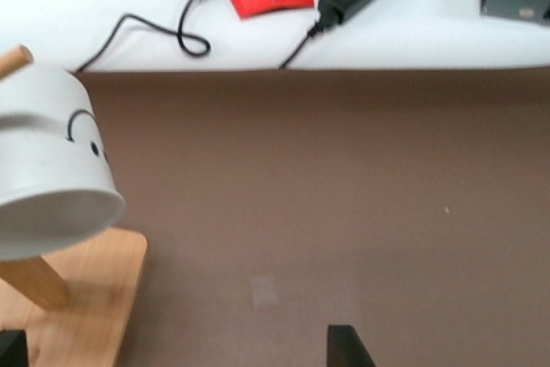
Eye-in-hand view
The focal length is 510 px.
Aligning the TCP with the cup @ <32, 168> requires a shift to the left.
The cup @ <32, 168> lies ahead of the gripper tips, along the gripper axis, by 9.2 centimeters.
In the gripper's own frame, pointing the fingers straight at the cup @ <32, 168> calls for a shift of 8.0 centimeters to the left and 4.4 centimeters up.
